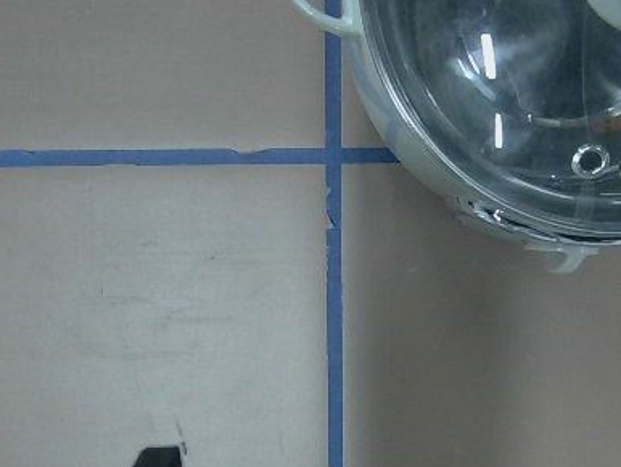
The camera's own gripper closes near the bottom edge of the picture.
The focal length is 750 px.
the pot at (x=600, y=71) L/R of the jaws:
right
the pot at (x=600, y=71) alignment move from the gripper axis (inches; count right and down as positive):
4.5, -3.9
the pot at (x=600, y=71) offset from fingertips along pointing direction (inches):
10.8
